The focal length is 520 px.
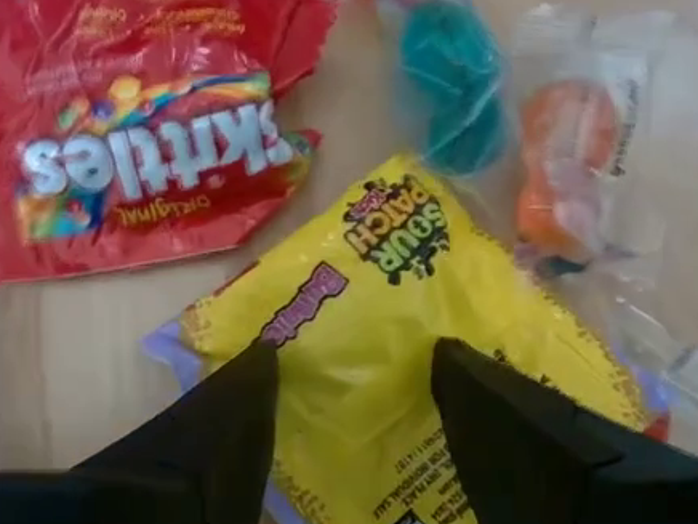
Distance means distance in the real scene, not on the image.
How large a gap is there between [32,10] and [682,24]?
0.158 meters

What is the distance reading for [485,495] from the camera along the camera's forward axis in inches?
3.27

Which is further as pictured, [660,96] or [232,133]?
[660,96]

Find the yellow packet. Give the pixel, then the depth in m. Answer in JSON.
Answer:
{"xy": [437, 329], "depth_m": 0.103}

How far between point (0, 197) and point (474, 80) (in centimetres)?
10.0

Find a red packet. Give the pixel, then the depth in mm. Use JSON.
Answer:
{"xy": [125, 120], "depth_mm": 96}

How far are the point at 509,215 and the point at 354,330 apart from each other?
48 mm

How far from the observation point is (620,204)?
0.420 feet

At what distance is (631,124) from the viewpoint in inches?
5.10

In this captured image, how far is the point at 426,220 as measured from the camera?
10.6cm

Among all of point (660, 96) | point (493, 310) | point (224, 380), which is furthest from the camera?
point (660, 96)

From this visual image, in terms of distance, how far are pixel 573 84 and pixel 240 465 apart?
0.116 meters

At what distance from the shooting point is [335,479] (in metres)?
0.097

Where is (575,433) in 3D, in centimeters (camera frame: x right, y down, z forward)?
(3.0, 2.3, 7.0)

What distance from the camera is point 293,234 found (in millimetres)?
104

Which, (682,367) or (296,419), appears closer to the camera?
(296,419)

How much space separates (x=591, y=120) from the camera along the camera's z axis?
0.124 meters

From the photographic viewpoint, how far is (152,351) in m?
0.099

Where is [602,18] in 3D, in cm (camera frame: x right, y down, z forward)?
(6.6, -6.4, 14.2)
